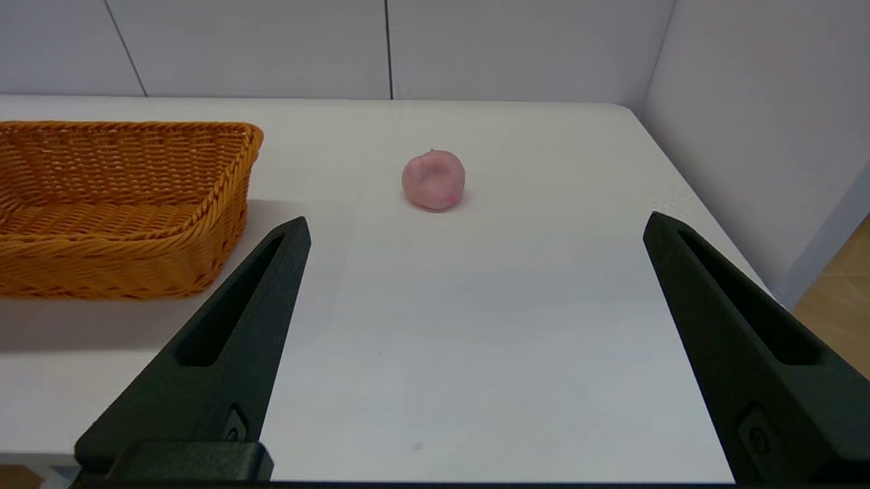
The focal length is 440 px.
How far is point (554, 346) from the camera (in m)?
0.33
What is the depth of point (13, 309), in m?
0.35
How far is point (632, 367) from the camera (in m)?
0.31
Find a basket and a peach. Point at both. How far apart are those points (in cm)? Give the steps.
Basket: at (115, 203), depth ≈ 45.7 cm
Peach: at (433, 179), depth ≈ 45.0 cm
Gap in the image plane ≈ 33.4 cm
Depth gap = 45.7 - 45.0 = 0.7 cm
Total distance = √(gap in the image plane² + depth gap²) = √(33.4² + 0.7²) = 33.4 cm
